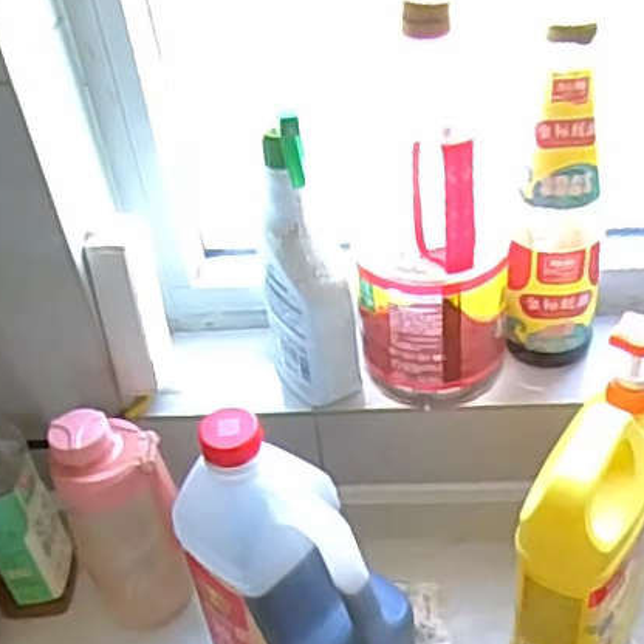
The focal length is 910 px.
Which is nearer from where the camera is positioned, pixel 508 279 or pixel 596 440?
pixel 596 440

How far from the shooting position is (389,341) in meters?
0.67

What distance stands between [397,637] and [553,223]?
0.35 m

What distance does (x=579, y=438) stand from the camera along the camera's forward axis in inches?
21.57

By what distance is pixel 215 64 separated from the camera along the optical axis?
28.86 inches

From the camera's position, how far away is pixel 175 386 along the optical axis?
2.469 ft

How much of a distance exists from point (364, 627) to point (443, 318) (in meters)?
0.22

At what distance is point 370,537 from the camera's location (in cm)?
76.4

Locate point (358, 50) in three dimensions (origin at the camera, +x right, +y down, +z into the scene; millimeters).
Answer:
(30, -225, 756)

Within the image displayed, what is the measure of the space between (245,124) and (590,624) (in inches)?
18.48

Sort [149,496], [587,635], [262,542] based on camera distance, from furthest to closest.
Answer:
[149,496], [587,635], [262,542]

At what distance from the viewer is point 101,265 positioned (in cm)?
65.7

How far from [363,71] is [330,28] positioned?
46 millimetres

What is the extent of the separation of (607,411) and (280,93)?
0.38 meters

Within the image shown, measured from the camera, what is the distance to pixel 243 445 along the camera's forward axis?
52.2 centimetres

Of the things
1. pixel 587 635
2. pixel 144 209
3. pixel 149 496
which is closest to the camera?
pixel 587 635

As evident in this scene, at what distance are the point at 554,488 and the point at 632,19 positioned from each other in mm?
402

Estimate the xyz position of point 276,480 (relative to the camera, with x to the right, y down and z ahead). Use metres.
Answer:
(-0.027, 0.093, 0.532)

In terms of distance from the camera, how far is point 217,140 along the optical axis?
2.511ft

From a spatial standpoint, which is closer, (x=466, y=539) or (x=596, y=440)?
(x=596, y=440)

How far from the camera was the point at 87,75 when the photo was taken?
0.67 m

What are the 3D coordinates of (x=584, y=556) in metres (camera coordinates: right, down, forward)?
(0.156, 0.140, 0.536)
